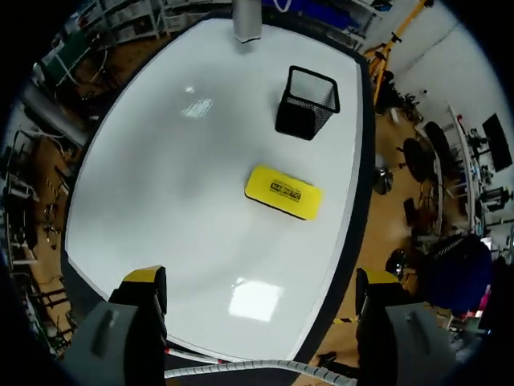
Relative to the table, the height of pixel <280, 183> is 2.6 centimeters.
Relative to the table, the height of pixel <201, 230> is 0.0 centimeters.
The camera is 25.7 centimeters above the table.
